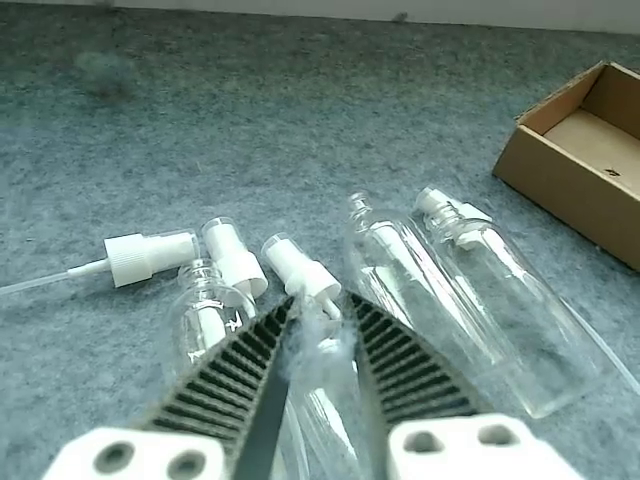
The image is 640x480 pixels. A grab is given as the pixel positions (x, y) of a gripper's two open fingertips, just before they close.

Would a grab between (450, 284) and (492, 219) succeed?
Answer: Yes

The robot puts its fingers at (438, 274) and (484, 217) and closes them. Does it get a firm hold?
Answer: Yes

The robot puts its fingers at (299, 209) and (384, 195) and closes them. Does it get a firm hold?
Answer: No

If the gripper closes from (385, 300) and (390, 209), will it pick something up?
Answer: Yes

